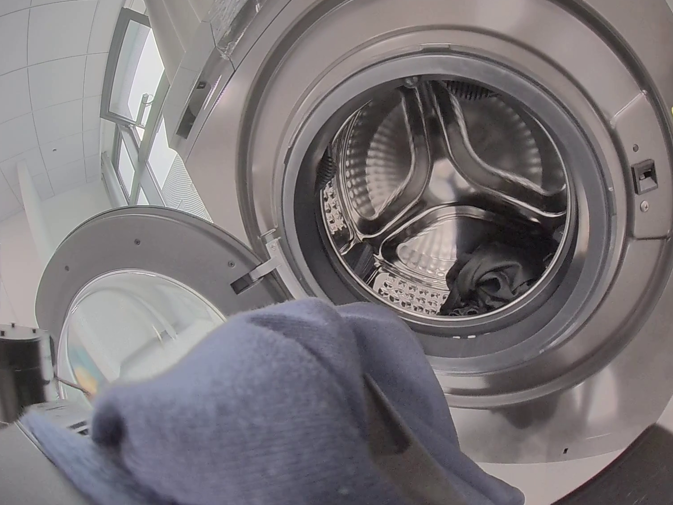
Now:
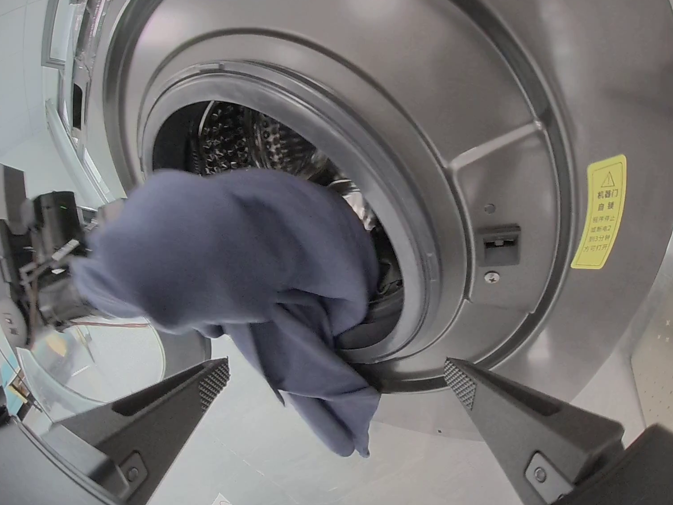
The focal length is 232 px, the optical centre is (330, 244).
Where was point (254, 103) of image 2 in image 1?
[481, 76]
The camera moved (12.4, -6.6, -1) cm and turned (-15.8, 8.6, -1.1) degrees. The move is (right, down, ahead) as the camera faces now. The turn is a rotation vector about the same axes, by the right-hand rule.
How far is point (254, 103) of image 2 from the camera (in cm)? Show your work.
Match in image 1: (481, 76)
Lens distortion: too large to triangulate
Depth by eye ≈ 10.4 cm
